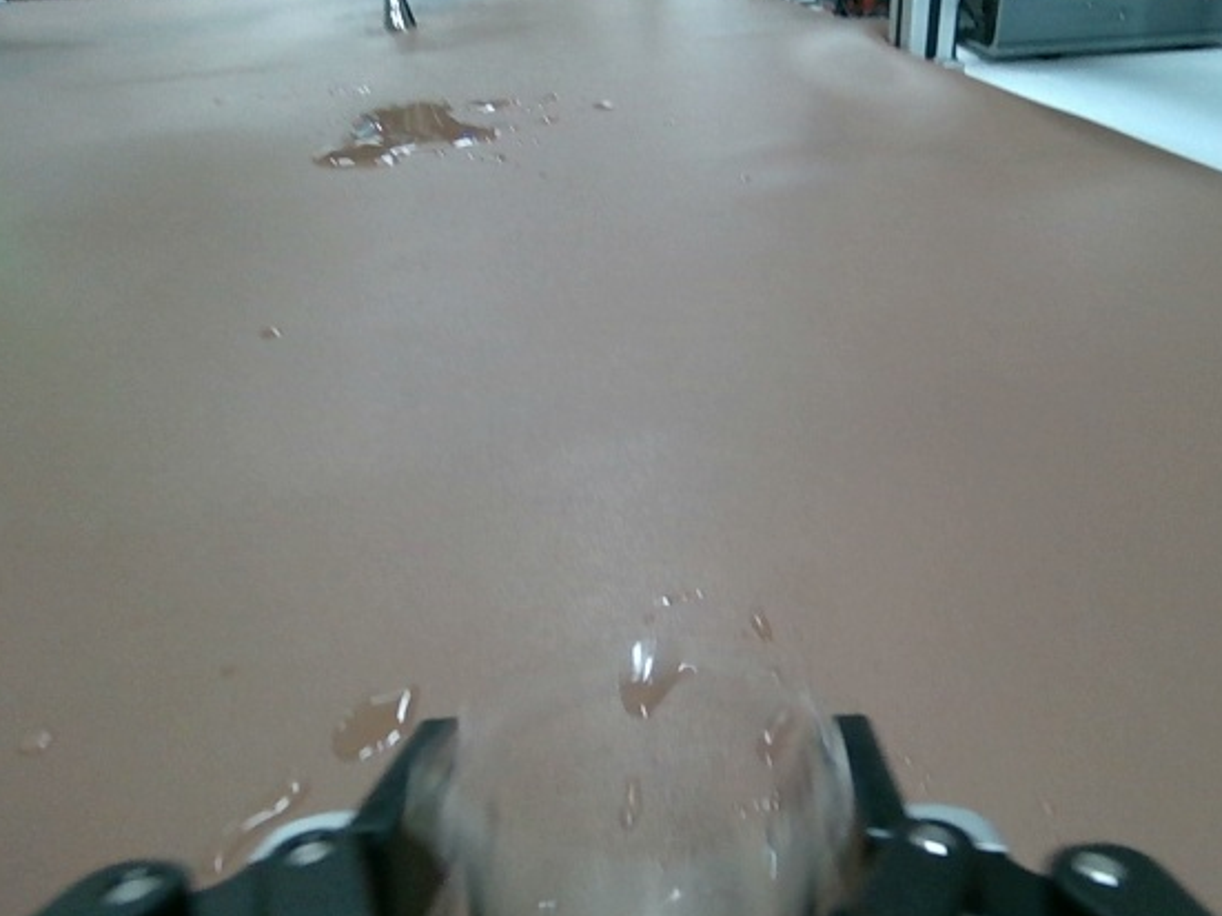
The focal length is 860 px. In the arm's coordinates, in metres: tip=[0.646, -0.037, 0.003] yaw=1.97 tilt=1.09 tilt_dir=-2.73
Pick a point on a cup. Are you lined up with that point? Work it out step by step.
Cup: at (635, 795)
Spot straight below the gripper: (653, 793)
Error right in the image ≈ -0.004 m
Error up in the image ≈ -0.001 m
Image right, in the arm's axes = (cos(yaw), sin(yaw)) = (cos(1.97), sin(1.97)) = (-0.389, 0.921)
Image up, in the arm's axes = (-sin(yaw), cos(yaw)) = (-0.921, -0.389)
Move = error right × image right + error up × image up = -0.004 × (-0.389, 0.921) + (-0.001) × (-0.921, -0.389) = (0.002, -0.003) m
New position = tip + move = (0.646, -0.037) + (0.002, -0.003) = (0.648, -0.040) m
Distance to move = √(0.002² + (-0.003)²) = 0.004 m
Lined up (within 0.02 m)? 0.004 < 0.02, so yes
